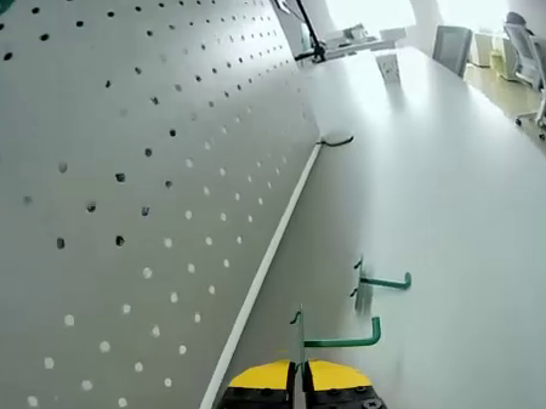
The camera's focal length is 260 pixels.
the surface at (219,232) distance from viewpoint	19.5 centimetres
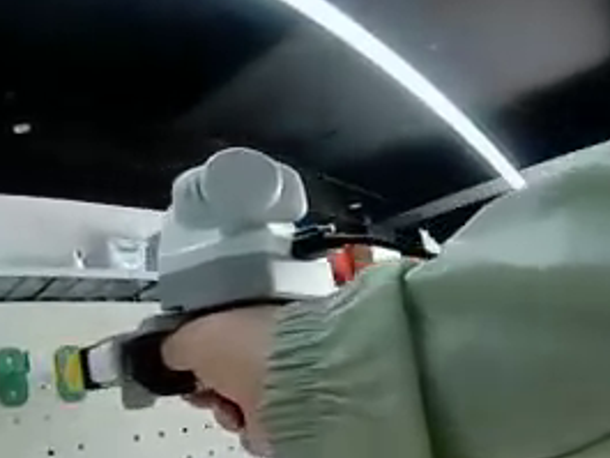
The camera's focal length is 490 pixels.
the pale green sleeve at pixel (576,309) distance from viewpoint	11.7 centimetres
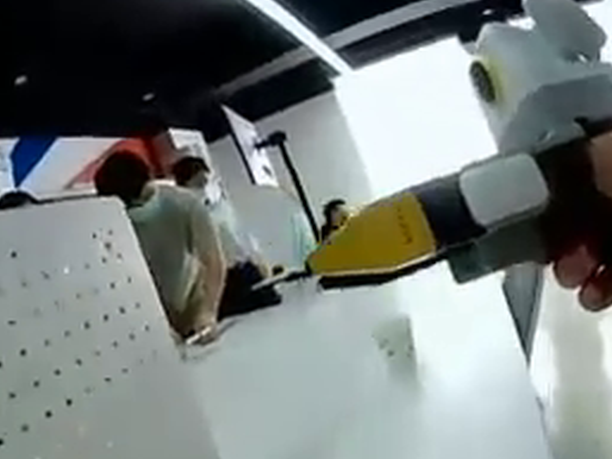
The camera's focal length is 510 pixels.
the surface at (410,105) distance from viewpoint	573.6 centimetres
